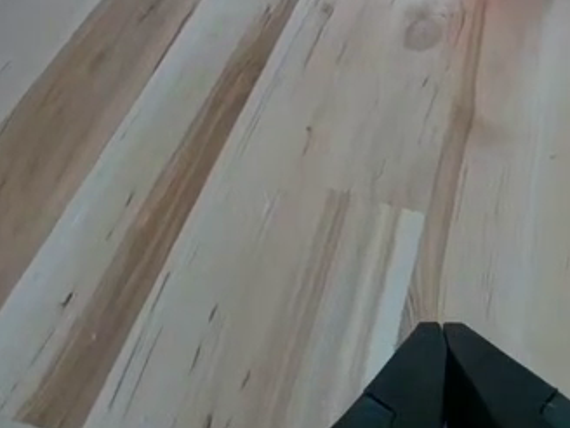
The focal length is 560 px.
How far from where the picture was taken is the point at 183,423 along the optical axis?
0.182 m

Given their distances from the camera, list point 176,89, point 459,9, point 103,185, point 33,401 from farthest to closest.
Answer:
point 459,9
point 176,89
point 103,185
point 33,401

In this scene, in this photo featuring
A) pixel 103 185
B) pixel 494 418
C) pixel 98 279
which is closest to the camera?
pixel 494 418

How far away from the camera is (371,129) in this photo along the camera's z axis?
24.6 cm

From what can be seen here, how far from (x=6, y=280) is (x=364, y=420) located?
18.1 centimetres

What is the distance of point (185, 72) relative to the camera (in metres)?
0.268

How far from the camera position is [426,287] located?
0.665 feet

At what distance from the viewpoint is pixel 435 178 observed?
23.0 cm

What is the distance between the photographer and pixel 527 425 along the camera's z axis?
6.0cm

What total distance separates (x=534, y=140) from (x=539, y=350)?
0.330 feet

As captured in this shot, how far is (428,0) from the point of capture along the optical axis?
0.295 m

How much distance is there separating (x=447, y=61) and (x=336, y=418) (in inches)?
7.01

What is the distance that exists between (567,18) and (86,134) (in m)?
0.244

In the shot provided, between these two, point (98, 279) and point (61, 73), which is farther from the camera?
point (61, 73)

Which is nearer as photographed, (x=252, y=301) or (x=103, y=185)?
(x=252, y=301)

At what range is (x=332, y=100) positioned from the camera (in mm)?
257

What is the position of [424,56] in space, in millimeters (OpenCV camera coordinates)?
(69, -77, 272)

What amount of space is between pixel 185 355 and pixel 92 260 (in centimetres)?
5.1

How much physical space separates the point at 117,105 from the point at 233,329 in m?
0.117

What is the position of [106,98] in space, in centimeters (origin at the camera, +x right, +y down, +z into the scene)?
(-7.3, -4.8, 26.1)

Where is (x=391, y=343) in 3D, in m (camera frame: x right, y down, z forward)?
(0.037, 0.045, 0.192)

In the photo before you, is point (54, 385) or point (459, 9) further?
point (459, 9)

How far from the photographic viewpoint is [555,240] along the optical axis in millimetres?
211
